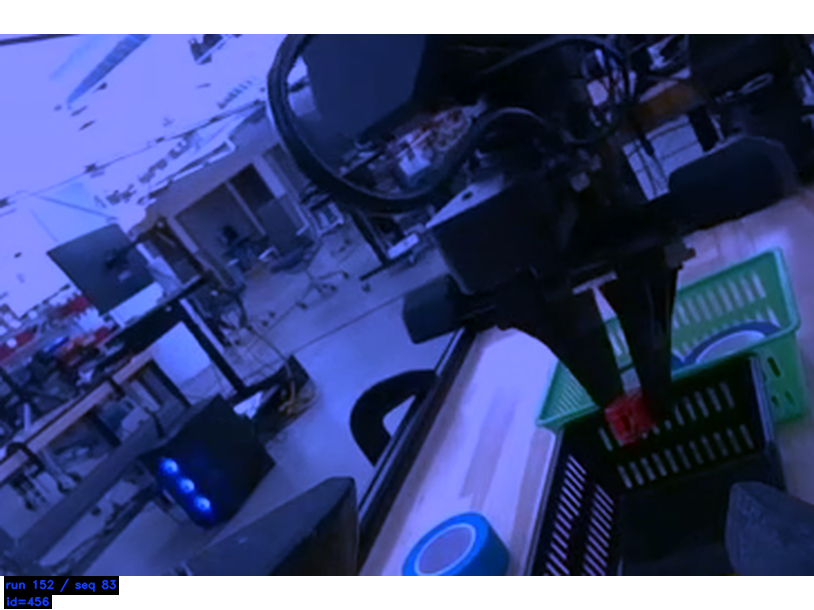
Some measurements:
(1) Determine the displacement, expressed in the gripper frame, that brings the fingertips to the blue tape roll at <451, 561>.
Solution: It needs 31mm left, 173mm down and 264mm forward.
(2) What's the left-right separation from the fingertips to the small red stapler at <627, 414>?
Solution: That's 57mm right.
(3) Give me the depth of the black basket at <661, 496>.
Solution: I'd say 393mm.
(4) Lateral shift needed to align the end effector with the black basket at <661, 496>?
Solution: Around 85mm right.
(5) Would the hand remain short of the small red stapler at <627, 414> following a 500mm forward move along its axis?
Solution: No.
